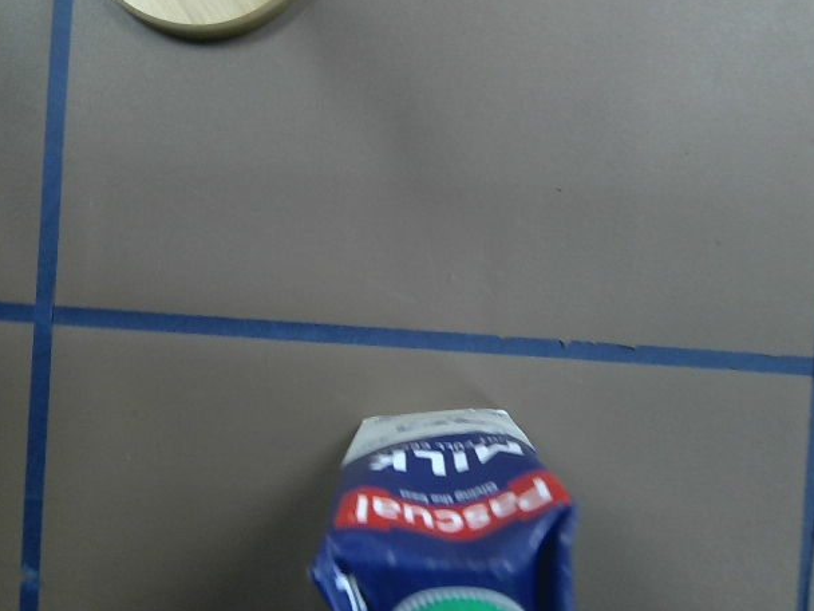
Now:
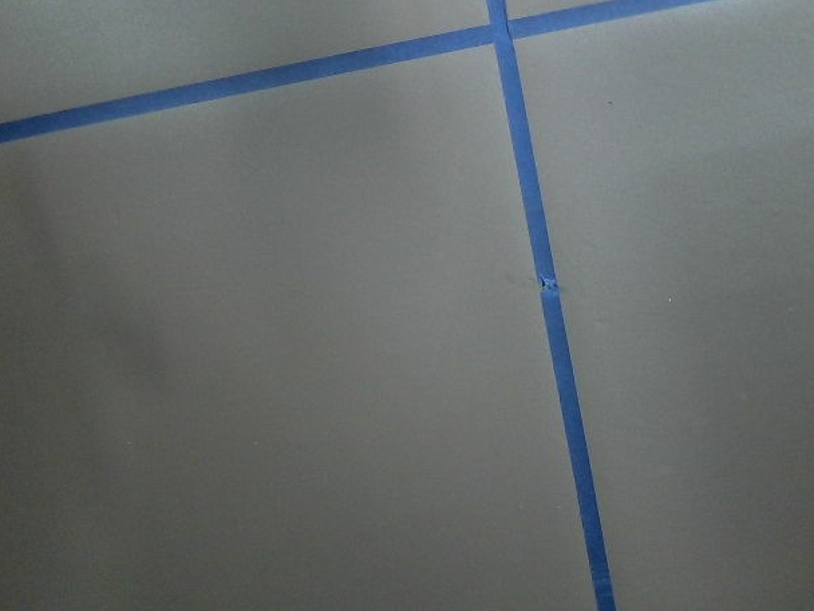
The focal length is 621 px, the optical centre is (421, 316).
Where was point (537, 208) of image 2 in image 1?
[41, 493]
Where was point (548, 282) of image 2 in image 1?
[34, 568]
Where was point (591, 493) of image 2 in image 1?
out of view
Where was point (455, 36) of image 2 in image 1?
[3, 307]
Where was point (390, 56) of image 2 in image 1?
out of view
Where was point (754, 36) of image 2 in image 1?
[293, 385]
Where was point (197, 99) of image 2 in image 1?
out of view
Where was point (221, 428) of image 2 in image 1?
out of view
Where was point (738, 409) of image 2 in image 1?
out of view
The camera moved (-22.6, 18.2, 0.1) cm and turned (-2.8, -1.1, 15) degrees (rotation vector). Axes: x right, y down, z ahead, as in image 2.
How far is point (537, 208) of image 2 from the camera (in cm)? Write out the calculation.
Match in image 1: (41, 493)
Lens distortion: small
Corrected for the turn = (41, 493) rotated by (2.8, 1.1, -15) degrees = (116, 547)
Disparity in x = 116 - 537 = -421 px
Pixels from centre = 116 - 421 = -305 px
Depth = (focal length * move right - pixels from centre * move ahead) / disparity = (621 * (-22.6) - (-305) * 0.1) / (-421) = (-14034.6 - (-30.5)) / (-421) = -14004.1 / (-421) = 33.3 cm
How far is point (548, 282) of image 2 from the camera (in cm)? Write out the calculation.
Match in image 1: (34, 568)
Lens distortion: small
Corrected for the turn = (34, 568) rotated by (2.8, 1.1, -15) degrees = (130, 618)
Disparity in x = 130 - 548 = -418 px
Pixels from centre = 130 - 421 = -291 px
Depth = (focal length * move right - pixels from centre * move ahead) / disparity = (621 * (-22.6) - (-291) * 0.1) / (-418) = (-14034.6 - (-29.1)) / (-418) = -14005.5 / (-418) = 33.5 cm
